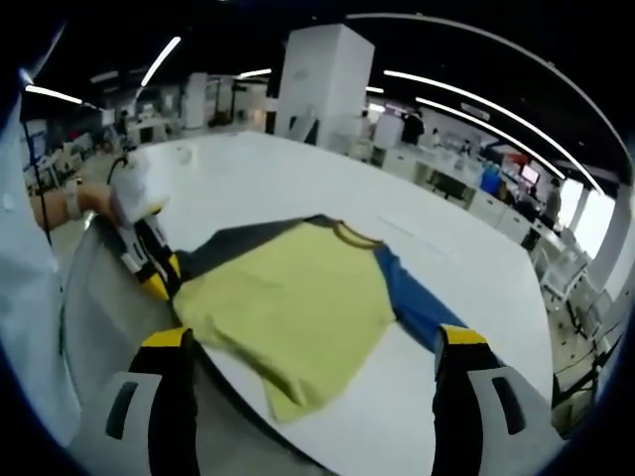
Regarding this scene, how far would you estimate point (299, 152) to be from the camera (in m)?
1.20

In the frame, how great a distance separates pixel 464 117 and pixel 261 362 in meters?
7.01

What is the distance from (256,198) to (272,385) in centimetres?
51.1

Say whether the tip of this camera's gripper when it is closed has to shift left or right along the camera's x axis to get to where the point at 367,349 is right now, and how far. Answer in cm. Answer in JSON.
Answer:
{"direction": "right", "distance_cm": 6.7}

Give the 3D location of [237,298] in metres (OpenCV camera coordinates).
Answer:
(-0.120, 0.095, 0.306)

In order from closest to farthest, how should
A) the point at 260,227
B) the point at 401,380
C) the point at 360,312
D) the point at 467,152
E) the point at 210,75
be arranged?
the point at 401,380
the point at 360,312
the point at 260,227
the point at 210,75
the point at 467,152

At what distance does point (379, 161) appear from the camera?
3.37 metres

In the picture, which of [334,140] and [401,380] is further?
[334,140]

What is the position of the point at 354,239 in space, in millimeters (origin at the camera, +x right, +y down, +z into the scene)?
(98, 2, 500)

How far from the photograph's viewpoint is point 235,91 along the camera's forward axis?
477.9cm

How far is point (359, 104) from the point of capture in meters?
2.89

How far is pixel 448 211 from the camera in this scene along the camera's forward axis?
2.706ft

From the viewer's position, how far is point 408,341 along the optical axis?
287 mm

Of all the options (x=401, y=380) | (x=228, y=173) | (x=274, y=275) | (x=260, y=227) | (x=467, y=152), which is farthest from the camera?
(x=467, y=152)

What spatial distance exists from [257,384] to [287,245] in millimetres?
286

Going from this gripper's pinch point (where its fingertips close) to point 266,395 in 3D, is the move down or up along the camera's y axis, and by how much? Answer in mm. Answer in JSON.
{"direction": "down", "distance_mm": 134}

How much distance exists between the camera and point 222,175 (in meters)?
0.73

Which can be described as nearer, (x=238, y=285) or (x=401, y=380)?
(x=401, y=380)

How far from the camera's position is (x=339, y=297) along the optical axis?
347 millimetres

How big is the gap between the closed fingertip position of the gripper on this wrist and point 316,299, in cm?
21.2

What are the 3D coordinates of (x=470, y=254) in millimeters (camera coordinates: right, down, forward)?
(510, 52, 546)

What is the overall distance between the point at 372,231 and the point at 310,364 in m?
0.40

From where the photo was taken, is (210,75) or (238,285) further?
(210,75)

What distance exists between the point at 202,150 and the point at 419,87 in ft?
20.49

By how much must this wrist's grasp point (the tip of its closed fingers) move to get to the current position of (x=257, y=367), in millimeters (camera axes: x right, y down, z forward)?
(-82, 107, 95)

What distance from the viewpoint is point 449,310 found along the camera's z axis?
34.5 centimetres

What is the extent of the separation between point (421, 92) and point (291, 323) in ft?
22.19
